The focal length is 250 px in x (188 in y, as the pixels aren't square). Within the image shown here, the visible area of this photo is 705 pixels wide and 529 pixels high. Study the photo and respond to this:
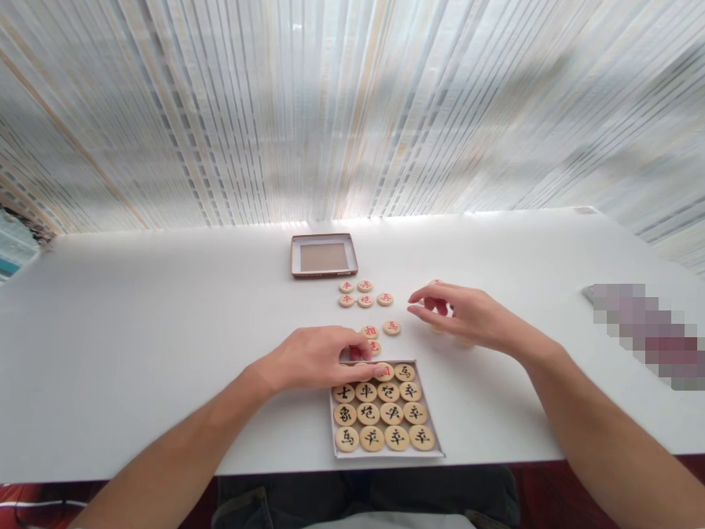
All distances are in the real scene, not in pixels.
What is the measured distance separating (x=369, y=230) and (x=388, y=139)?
0.25 metres

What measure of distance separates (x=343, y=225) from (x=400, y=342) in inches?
13.41

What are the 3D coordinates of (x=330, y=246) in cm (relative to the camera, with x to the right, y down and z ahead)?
(-4.8, -4.8, 49.4)

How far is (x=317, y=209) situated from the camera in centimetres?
52.2

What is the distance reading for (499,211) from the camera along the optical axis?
61.2 centimetres

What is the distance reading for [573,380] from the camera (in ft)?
0.89

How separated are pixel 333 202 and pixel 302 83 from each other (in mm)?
252

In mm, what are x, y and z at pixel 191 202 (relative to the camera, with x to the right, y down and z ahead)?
(-329, -169, 454)

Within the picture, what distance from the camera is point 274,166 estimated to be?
0.40 m

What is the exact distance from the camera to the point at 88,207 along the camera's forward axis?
1.427ft

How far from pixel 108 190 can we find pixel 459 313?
64.8 centimetres

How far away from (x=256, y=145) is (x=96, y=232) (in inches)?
19.54

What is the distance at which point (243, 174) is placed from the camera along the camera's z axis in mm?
399

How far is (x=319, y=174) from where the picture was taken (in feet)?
1.40

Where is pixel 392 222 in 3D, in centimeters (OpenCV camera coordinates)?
(8.9, -13.1, 58.1)

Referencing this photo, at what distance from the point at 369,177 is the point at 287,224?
216 mm

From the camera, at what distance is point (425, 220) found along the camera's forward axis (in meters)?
0.59

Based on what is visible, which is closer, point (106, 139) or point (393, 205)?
point (106, 139)

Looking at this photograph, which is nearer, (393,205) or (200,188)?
(200,188)

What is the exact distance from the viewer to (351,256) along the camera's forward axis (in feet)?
1.53

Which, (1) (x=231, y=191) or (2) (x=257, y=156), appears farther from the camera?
(1) (x=231, y=191)
